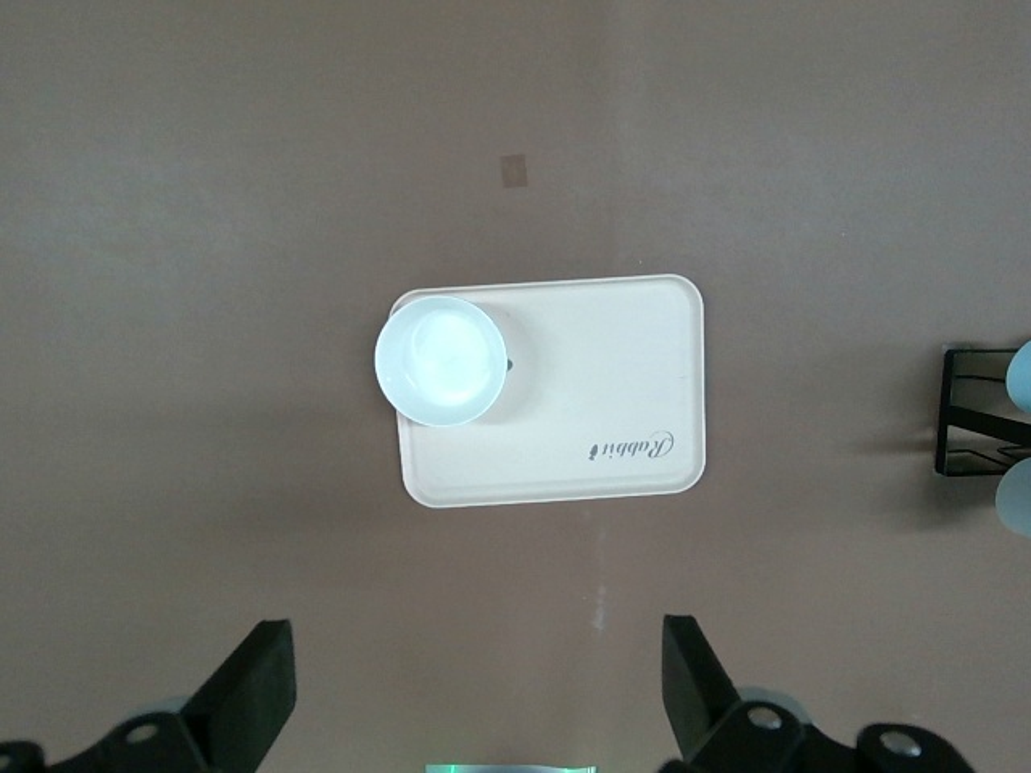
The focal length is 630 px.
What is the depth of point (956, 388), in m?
0.624
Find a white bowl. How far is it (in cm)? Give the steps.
Location: (442, 361)
Endpoints: (376, 361), (506, 361)
Apparent span = 506 − 376 = 130 px
Physical span ≈ 11.9 cm
Distance from the camera = focal length × physical span ÷ apparent span = 630 × 11.9 ÷ 130 = 57.7 cm
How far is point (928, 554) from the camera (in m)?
0.657
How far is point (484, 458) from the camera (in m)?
0.635
